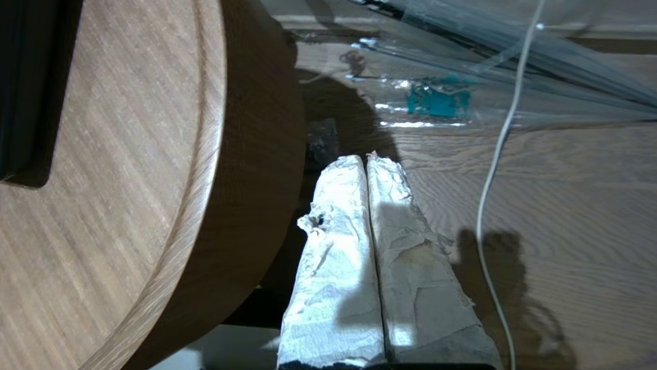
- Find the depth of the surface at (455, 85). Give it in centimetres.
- It's 65.1 cm away.
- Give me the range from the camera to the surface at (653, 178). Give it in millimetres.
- Estimated at 692 mm.
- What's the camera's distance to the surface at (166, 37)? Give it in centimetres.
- Somewhere near 21.0 cm.
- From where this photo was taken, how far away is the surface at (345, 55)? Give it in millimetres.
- 804 mm, roughly.
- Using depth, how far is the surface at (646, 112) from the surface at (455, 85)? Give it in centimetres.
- roughly 32.6 cm
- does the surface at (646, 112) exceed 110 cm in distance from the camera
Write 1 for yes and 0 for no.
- 0
